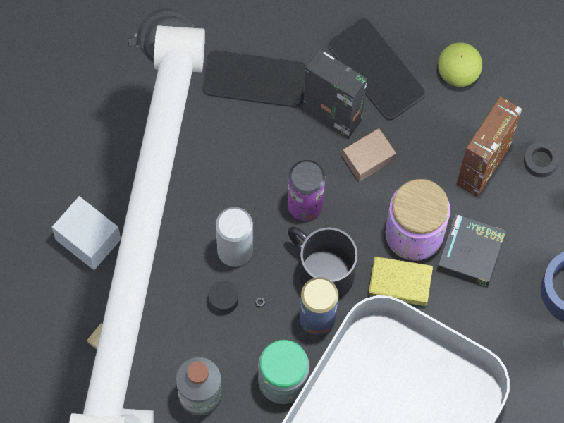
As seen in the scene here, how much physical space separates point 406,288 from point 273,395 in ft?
0.842

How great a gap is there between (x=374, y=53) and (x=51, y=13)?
0.505 metres

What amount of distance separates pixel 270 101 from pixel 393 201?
0.298m

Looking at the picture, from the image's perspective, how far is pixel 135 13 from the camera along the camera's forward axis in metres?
3.389

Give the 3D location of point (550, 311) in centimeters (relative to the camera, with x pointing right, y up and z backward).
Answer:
(39.8, -14.8, -324.4)

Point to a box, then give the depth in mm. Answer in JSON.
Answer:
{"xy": [471, 250], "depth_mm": 3247}

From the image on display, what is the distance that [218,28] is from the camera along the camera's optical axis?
3.382m

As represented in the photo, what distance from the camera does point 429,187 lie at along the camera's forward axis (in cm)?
316.0

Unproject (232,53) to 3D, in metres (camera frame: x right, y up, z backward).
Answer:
(-0.076, 0.243, -3.361)

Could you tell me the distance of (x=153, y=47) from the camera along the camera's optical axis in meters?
2.944

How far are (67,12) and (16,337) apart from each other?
0.523 meters

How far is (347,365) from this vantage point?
321.6cm

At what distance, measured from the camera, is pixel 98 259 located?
323.7 cm

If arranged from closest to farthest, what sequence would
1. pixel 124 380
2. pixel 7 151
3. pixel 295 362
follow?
pixel 124 380, pixel 295 362, pixel 7 151

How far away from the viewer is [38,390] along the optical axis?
3.203m

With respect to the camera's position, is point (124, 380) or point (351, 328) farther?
point (351, 328)

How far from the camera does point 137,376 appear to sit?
3211 millimetres

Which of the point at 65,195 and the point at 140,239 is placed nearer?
the point at 140,239
